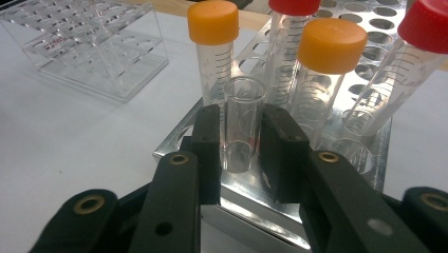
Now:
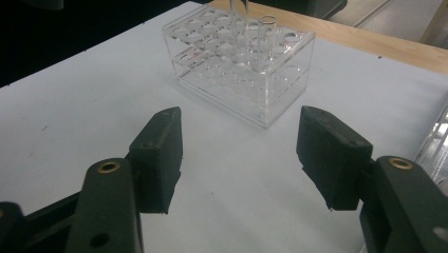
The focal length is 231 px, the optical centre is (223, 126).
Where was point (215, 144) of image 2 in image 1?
[71, 126]
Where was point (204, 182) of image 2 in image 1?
[53, 163]
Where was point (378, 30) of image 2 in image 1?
hidden
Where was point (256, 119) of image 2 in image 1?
[117, 96]
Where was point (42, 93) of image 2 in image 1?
out of view
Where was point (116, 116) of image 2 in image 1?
out of view
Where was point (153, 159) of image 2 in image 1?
on the gripper
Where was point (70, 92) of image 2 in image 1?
out of view
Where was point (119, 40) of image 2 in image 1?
out of view
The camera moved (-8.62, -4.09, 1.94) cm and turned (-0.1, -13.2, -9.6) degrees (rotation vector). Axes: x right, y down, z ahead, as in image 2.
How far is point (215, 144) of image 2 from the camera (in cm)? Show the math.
Match in image 1: (71, 126)
Lens distortion: small
Without the rotation = (71, 126) rotated by (0.1, 13.2, 9.6) degrees = (140, 107)
Shift in x = 140 − 215 = -75 px
Pixels from centre = 140 − 223 = -83 px
Depth = (focal length × move right − pixels from centre × move ahead) ÷ shift = (231 × (-8.62) − (-83) × 1.94) ÷ (-75) = (-1991.22 − (-161.02)) ÷ (-75) = -1830.2 ÷ (-75) = 24.4 cm
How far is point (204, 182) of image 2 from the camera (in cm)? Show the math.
Match in image 1: (53, 163)
Lens distortion: small
Without the rotation = (53, 163) rotated by (0.1, 13.2, 9.6) degrees = (121, 137)
Shift in x = 121 − 204 = -83 px
Pixels from centre = 121 − 223 = -102 px
Depth = (focal length × move right − pixels from centre × move ahead) ÷ shift = (231 × (-8.62) − (-102) × 1.94) ÷ (-83) = (-1991.22 − (-197.88)) ÷ (-83) = -1793.34 ÷ (-83) = 21.6 cm
